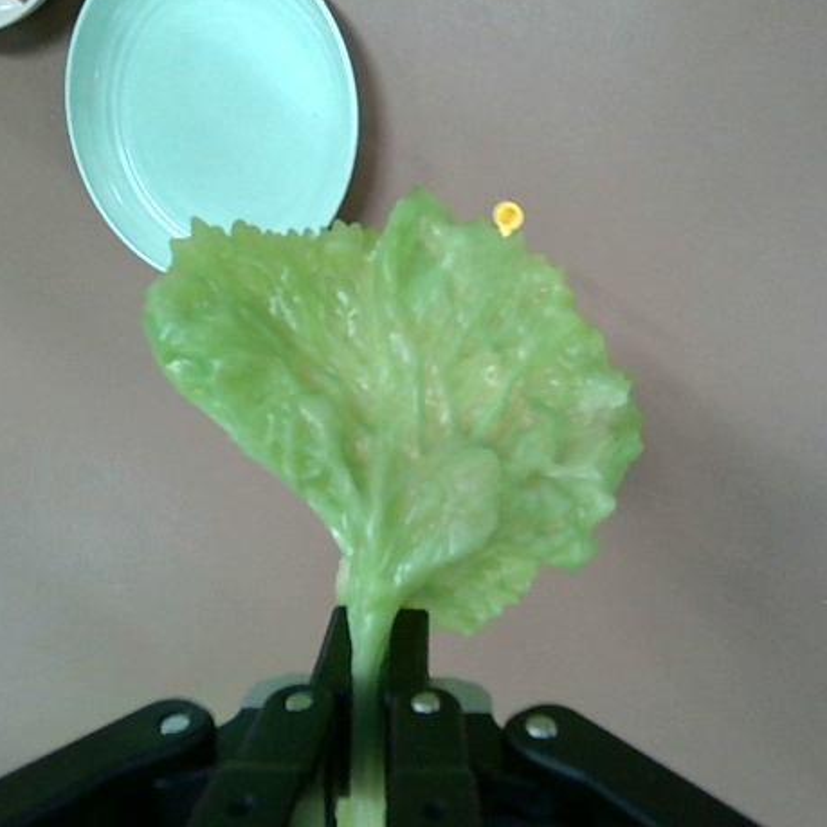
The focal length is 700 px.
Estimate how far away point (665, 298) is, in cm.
38.3
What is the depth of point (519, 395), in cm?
15.3
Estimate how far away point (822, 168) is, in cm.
34.4
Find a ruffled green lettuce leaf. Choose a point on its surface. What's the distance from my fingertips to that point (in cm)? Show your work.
Where the fingertips would meet: pixel (383, 651), depth ≈ 16.4 cm
Ruffled green lettuce leaf: pixel (409, 397), depth ≈ 14.7 cm
Forward = object depth - fingertip depth = 14.7 - 16.4 = -1.7 cm
Right of the fingertips ≈ 0.7 cm
Down from the fingertips ≈ -6.0 cm
Total distance = √(forward² + right² + down²) = √((-1.7)² + 0.7² + (-6.0)²) = 6.3 cm
